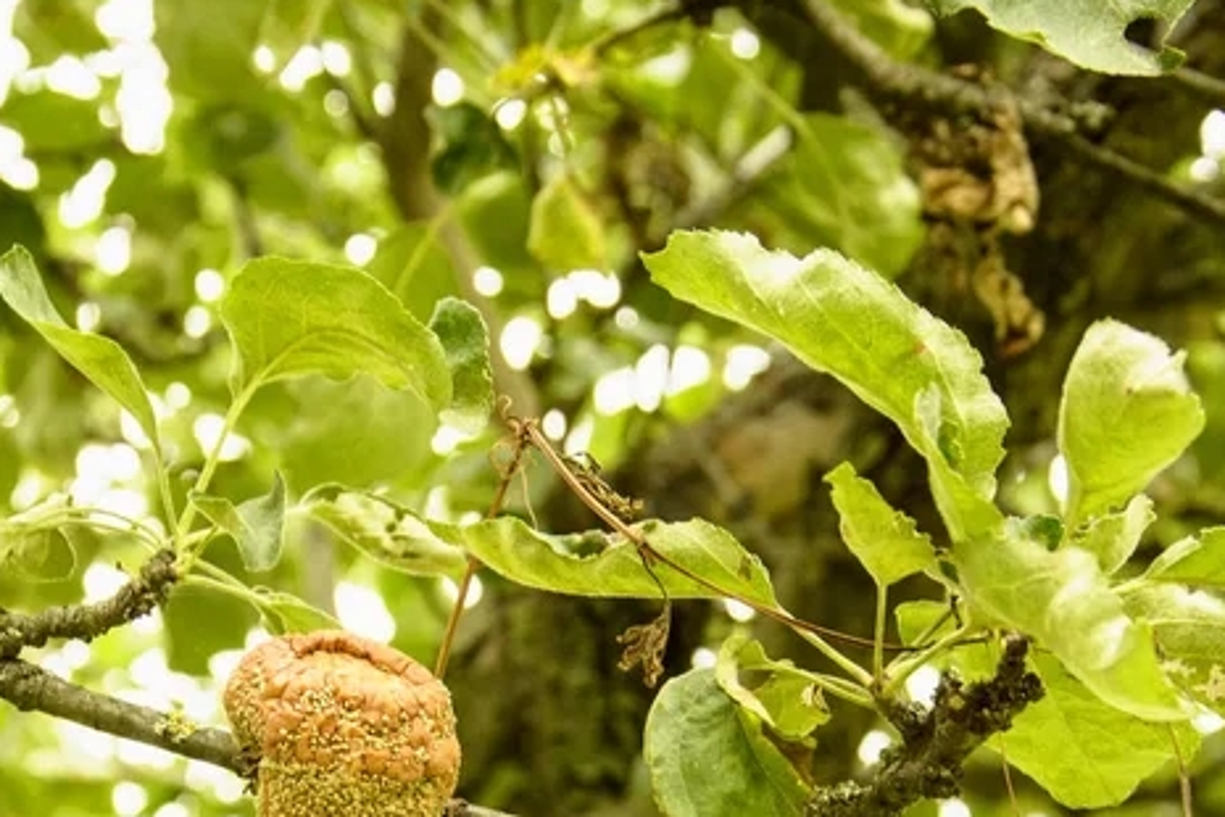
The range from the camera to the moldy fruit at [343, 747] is 534 millimetres.
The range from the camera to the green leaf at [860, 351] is 503 millimetres.
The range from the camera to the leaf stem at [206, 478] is 554 millimetres.
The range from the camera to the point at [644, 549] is 527 millimetres.
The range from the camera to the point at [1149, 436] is 491 millimetres.
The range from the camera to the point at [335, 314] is 540 millimetres.
